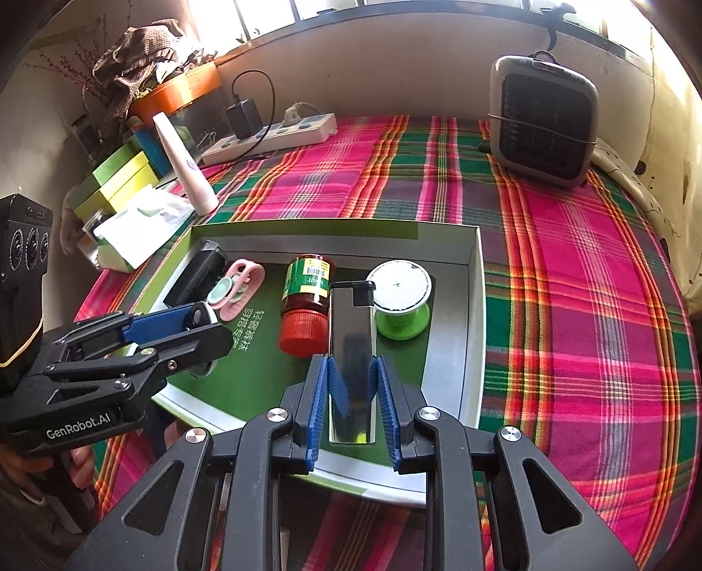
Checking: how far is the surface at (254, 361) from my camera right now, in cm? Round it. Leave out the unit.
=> 16
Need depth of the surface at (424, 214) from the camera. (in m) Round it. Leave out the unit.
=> 0.21
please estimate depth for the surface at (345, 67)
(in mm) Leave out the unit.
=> 368
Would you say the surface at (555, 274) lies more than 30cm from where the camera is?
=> nope
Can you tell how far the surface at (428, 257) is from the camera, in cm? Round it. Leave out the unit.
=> 17
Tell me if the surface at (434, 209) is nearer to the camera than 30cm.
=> yep
